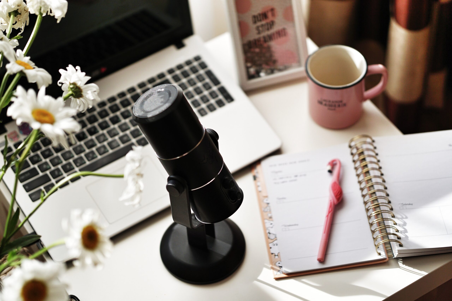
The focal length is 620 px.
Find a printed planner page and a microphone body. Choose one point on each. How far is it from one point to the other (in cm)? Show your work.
Printed planner page: at (310, 209), depth ≈ 80.2 cm
Microphone body: at (188, 151), depth ≈ 64.5 cm
Gap in the image plane ≈ 16.7 cm
Depth gap = 80.2 - 64.5 = 15.7 cm
Straight-line distance = √(gap in the image plane² + depth gap²) = √(16.7² + 15.7²) = 22.9 cm
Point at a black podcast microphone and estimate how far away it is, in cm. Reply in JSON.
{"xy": [193, 188], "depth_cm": 67.6}
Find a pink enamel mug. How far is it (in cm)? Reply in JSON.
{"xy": [339, 85], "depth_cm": 90.6}
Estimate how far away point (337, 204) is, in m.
0.803
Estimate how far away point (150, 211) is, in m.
0.814
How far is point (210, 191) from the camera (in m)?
0.685
